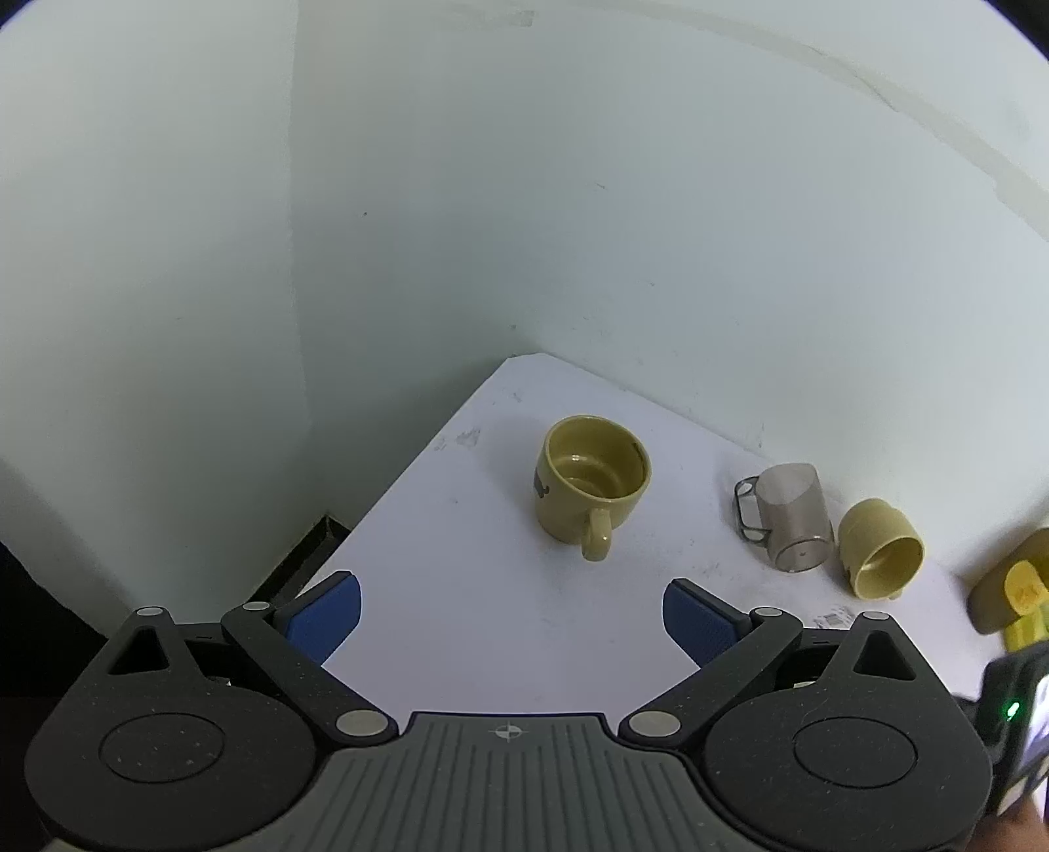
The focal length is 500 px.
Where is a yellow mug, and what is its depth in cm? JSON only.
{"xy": [591, 468], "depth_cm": 41.8}
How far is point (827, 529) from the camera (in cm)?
39.5
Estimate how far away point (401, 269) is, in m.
0.60
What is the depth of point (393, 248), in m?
0.58
